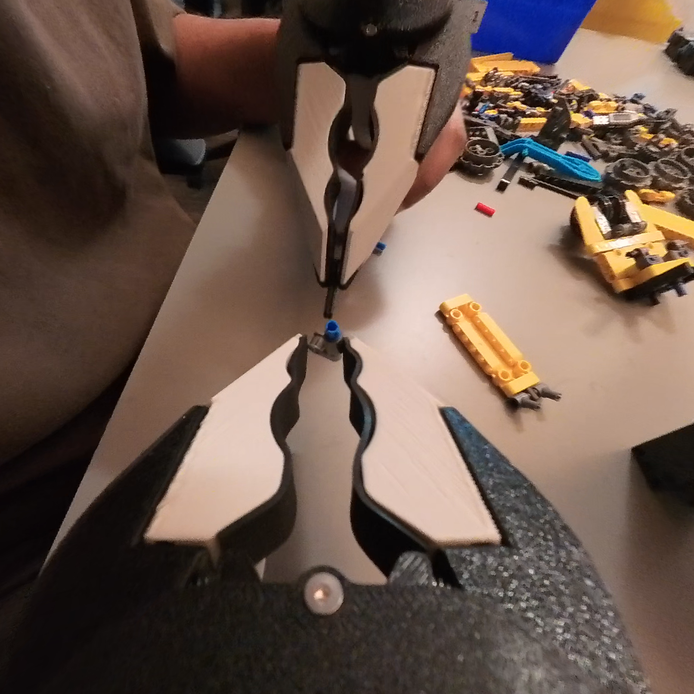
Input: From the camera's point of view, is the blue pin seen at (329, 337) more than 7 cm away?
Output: Yes
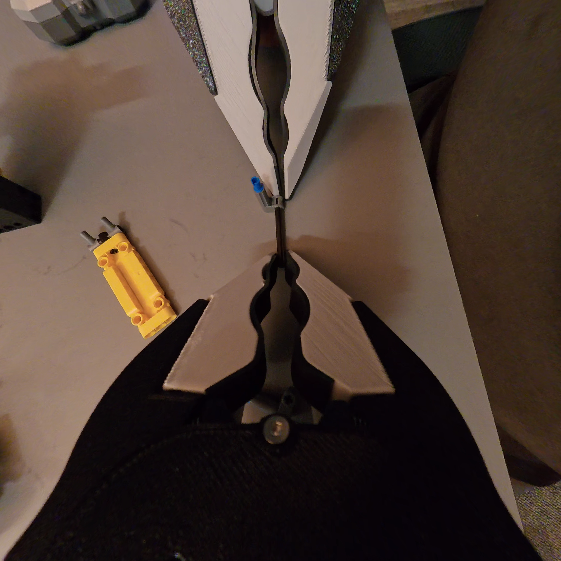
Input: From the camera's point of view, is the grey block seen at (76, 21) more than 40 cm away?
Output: No
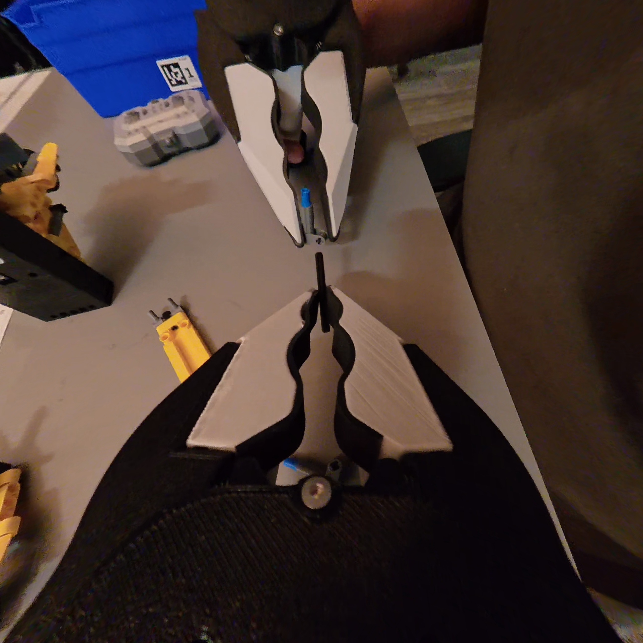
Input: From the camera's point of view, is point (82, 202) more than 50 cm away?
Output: No
